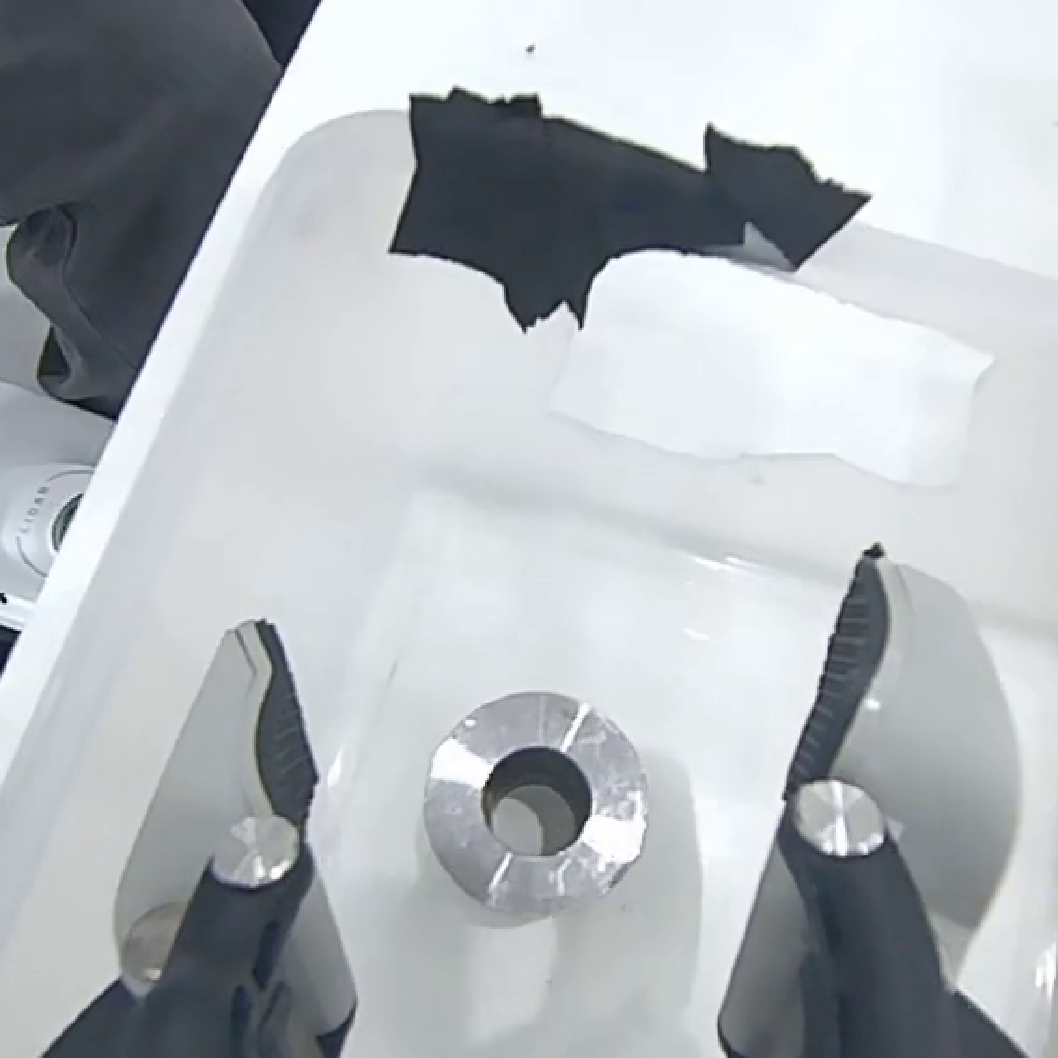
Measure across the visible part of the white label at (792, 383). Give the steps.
Physical span ≈ 7.2 cm
Opposite edges: (584, 326), (967, 432)
Span in the image = √((967 - 584)² + (432 - 326)²) = 397 px
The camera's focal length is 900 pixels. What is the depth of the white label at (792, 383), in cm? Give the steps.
Distance = focal length × physical span / span in the image = 900 × 7.2 / 397 = 16.3 cm
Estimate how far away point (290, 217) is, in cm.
13.3
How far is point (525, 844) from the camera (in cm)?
15.8
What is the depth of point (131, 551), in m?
0.123
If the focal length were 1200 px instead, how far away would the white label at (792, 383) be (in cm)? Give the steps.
Distance = focal length × physical span / span in the image = 1200 × 7.2 / 397 = 21.8 cm
